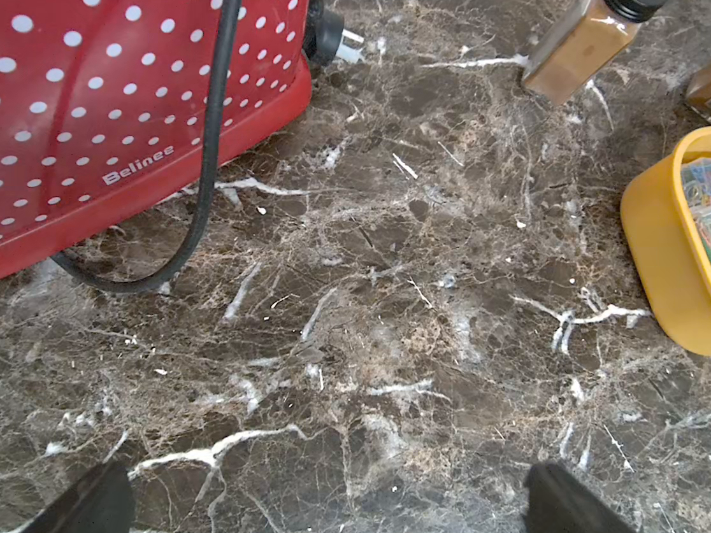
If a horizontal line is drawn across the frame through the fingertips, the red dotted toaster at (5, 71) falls above it.
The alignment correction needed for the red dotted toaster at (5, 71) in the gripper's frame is 0.11 m to the left and 0.07 m up.
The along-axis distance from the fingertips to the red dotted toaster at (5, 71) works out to 0.10 m.
